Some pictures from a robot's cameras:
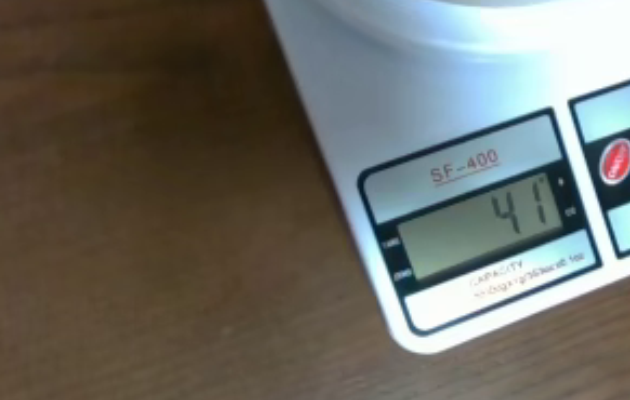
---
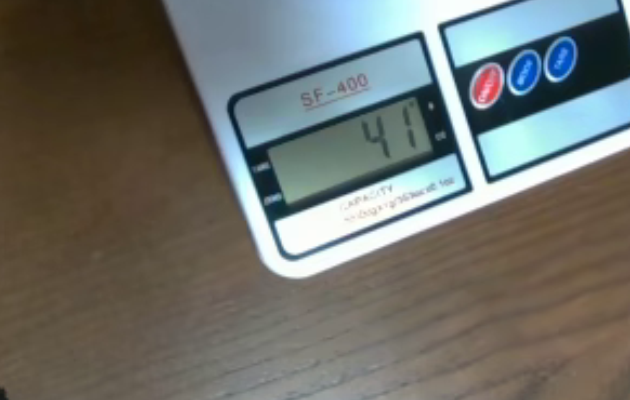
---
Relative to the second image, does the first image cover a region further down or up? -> up
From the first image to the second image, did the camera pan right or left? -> right
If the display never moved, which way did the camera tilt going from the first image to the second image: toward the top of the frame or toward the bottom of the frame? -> toward the bottom of the frame
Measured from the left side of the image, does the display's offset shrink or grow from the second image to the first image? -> grow
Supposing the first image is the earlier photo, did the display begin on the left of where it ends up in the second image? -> no
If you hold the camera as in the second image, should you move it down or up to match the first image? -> up
